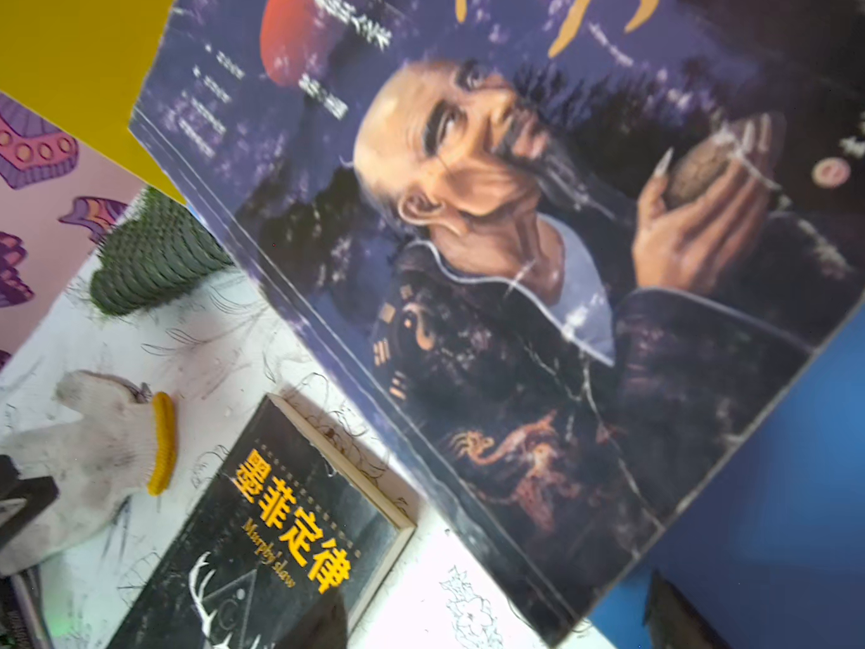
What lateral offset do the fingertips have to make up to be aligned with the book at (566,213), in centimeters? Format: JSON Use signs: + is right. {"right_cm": 1.7}
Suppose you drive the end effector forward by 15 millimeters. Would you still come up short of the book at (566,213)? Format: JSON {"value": true}
